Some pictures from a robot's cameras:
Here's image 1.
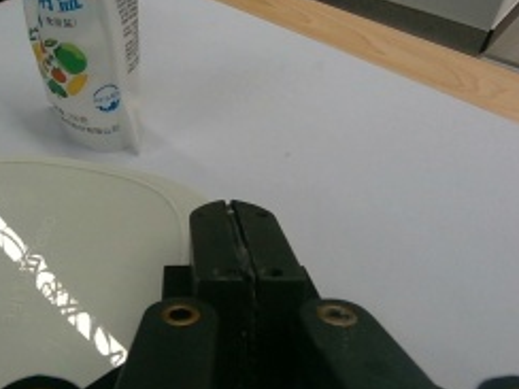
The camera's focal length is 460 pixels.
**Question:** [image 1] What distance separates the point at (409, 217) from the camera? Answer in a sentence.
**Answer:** The point at (409, 217) sits about 0.283m away.

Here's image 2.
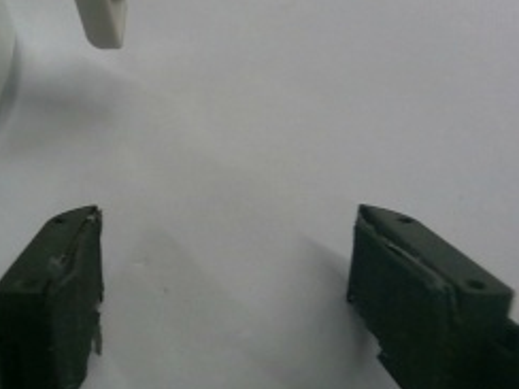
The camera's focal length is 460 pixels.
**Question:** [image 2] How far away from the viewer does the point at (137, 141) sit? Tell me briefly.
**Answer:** About 0.130m.

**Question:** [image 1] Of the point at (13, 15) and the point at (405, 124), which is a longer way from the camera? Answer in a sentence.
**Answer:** The more distant is the point at (13, 15).

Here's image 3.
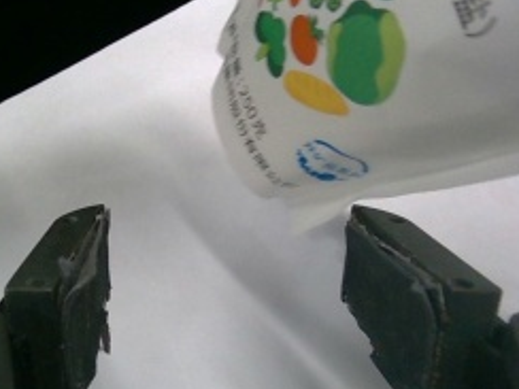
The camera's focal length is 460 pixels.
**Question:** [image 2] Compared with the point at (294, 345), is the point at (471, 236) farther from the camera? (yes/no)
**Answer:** Yes.

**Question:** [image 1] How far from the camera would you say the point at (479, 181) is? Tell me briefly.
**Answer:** Somewhere near 0.308m.

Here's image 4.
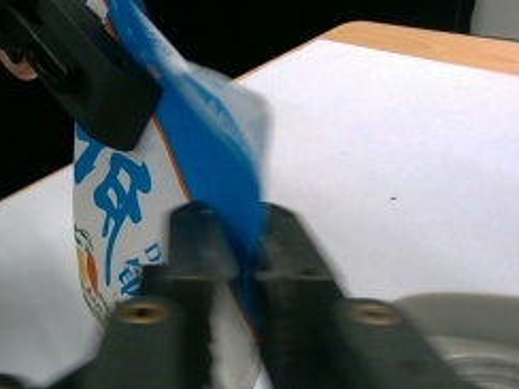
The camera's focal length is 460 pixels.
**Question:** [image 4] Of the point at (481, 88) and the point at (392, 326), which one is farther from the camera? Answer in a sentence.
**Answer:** The farther one is the point at (481, 88).

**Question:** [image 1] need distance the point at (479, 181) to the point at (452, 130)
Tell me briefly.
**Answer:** Somewhere around 0.048m.

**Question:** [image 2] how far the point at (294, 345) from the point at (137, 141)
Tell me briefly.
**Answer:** 0.070m

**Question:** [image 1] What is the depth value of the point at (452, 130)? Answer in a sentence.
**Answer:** The camera is 0.340m from the point at (452, 130).

